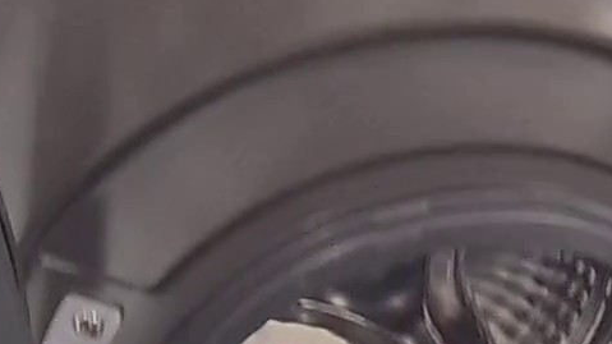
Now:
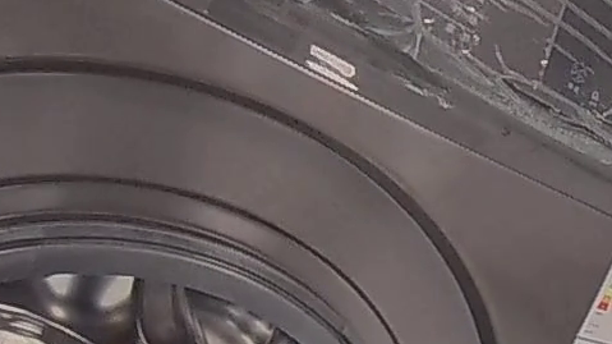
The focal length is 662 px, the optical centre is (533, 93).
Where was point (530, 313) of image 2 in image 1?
out of view
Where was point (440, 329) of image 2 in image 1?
out of view
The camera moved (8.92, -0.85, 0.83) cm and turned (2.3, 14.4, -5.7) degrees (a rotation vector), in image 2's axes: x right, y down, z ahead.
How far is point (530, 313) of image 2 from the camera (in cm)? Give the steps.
In image 1: out of view, so can't triangulate
Depth ≈ 38.0 cm
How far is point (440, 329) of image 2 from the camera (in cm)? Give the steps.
In image 1: out of view, so can't triangulate
Depth ≈ 35.2 cm
